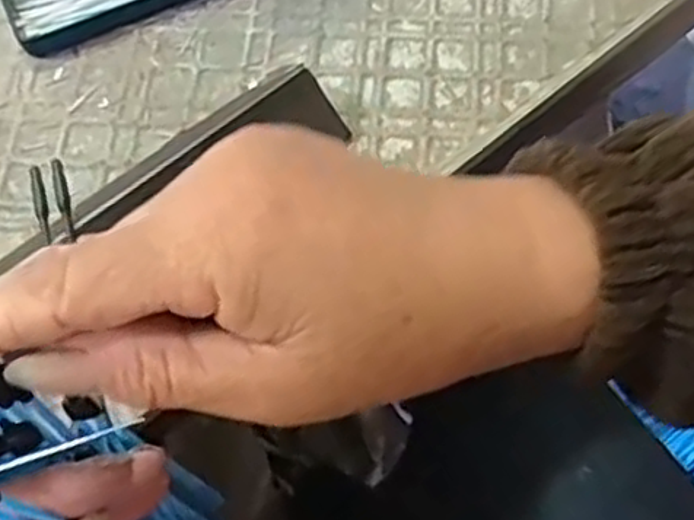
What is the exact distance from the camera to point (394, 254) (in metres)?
0.203

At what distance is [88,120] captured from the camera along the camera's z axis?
1.300 feet

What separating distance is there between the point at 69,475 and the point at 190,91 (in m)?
0.204

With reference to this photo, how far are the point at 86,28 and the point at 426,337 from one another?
0.278m

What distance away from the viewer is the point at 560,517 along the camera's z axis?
49.8 cm

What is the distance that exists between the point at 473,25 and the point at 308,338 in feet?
0.807

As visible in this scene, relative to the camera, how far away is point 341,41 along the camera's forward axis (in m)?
0.404

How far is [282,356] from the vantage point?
20.0cm

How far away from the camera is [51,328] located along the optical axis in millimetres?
198

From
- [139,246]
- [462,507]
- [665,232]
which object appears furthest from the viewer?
[462,507]

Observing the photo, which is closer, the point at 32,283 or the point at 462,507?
the point at 32,283

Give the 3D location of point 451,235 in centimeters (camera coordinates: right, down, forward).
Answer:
(2.4, -0.6, 21.4)

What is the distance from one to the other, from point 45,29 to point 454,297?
0.285 meters

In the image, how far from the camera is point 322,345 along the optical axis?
197 mm

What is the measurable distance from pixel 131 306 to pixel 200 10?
25.5cm

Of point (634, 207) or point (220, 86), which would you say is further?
point (220, 86)

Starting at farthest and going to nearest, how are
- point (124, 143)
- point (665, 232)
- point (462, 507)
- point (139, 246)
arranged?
point (462, 507)
point (124, 143)
point (665, 232)
point (139, 246)

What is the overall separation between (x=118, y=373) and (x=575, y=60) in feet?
0.851

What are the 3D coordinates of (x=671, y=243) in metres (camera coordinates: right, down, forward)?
(0.077, -0.004, 0.214)

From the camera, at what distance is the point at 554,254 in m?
0.221

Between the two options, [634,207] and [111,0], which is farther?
[111,0]

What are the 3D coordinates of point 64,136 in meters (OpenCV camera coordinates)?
(-0.117, -0.052, 0.394)

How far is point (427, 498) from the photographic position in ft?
1.824
